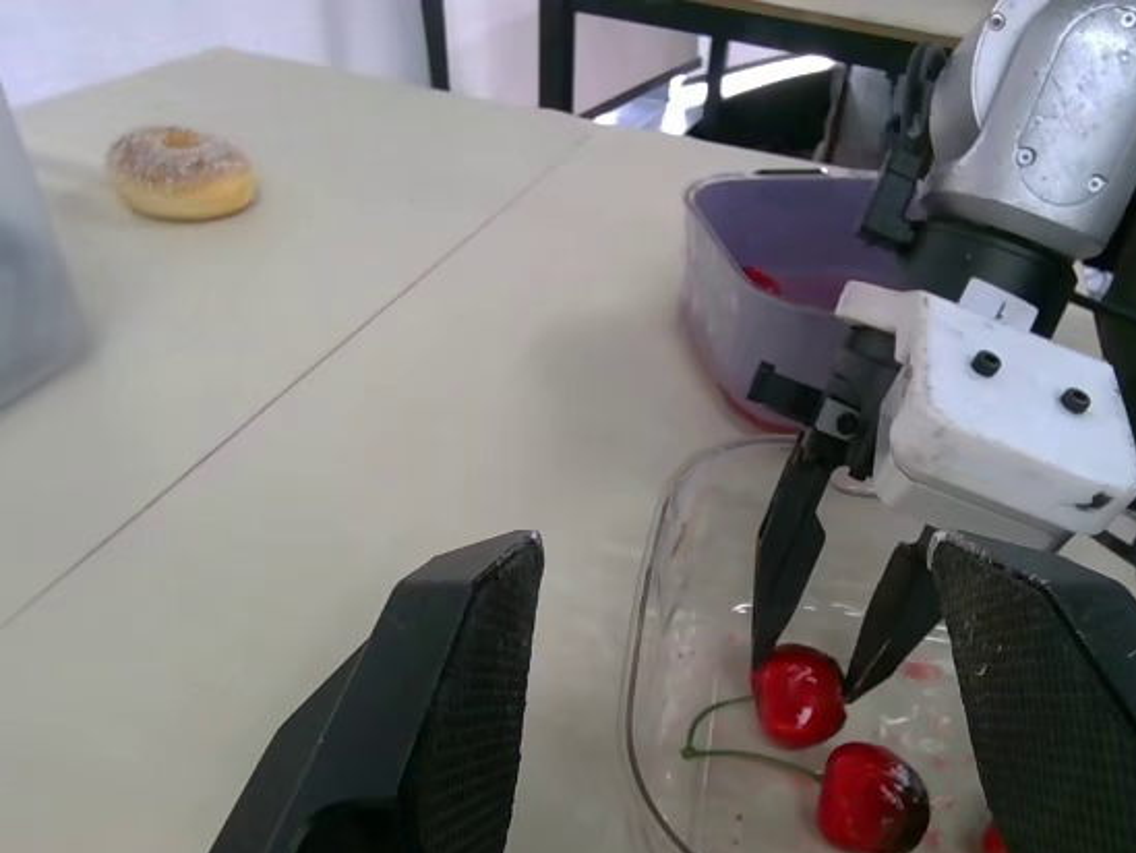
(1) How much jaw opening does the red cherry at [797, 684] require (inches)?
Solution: Around 1.0 inches
